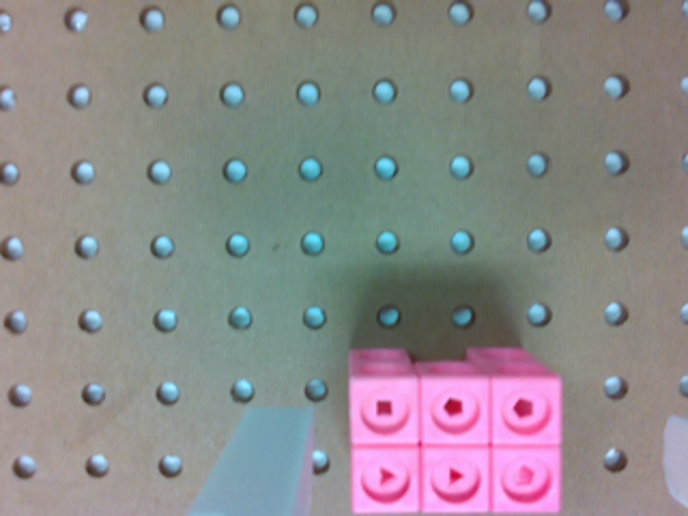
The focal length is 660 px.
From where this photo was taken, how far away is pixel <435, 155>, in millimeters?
It's roughly 219 millimeters from the lens.

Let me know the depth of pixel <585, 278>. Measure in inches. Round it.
Its depth is about 9 inches.

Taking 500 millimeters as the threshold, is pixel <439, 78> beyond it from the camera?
no

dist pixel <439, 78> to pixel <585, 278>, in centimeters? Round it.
It comes to 8 centimeters.

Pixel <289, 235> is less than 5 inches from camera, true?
no

